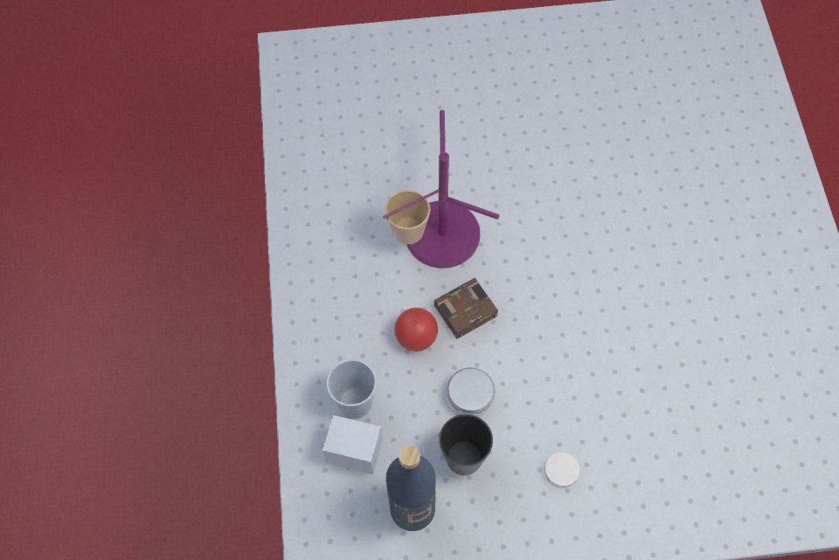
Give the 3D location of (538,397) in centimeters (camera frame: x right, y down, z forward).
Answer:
(21.1, 20.8, 182.0)

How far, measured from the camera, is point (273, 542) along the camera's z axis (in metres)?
2.643

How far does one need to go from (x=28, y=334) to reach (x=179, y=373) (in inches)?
17.97

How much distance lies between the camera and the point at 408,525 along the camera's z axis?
168.2cm

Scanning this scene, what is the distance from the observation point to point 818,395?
1.817m

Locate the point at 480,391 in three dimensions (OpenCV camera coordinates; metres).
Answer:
(0.106, 0.194, 1.789)

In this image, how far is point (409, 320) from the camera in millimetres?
1811

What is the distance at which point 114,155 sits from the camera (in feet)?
10.438

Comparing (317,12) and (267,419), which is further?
(317,12)

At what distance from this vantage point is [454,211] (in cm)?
197.7

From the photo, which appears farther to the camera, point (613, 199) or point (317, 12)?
point (317, 12)

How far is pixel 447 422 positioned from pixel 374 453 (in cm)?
13.5

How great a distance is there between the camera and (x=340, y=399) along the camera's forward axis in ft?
5.954

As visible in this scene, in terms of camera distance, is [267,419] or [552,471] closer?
[552,471]

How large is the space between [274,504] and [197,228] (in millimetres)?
873

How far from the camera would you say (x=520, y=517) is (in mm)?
1725

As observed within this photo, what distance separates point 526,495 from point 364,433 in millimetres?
294

